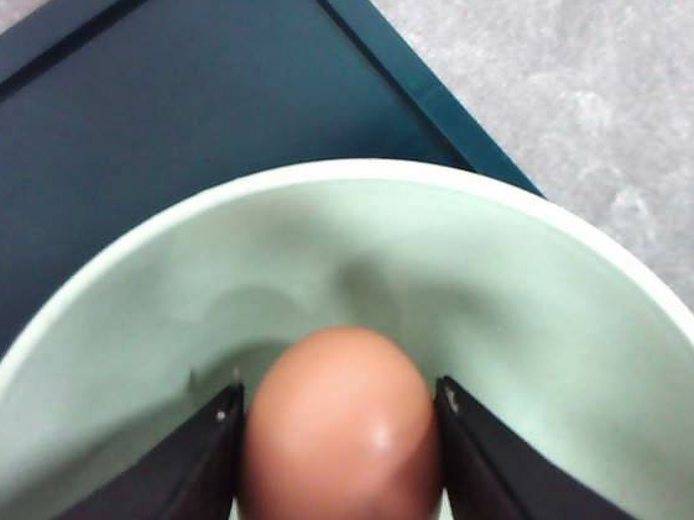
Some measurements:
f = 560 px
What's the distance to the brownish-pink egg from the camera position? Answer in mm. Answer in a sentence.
As far as I can tell, the brownish-pink egg is 97 mm from the camera.
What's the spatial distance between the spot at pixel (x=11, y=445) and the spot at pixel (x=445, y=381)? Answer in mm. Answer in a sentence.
Going straight from the spot at pixel (x=11, y=445) to the spot at pixel (x=445, y=381) covers 83 mm.
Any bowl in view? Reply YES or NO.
YES
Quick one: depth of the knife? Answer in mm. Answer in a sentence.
There isn't a knife in this view.
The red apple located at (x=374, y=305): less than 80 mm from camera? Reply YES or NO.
No red apple in view, so I can't say.
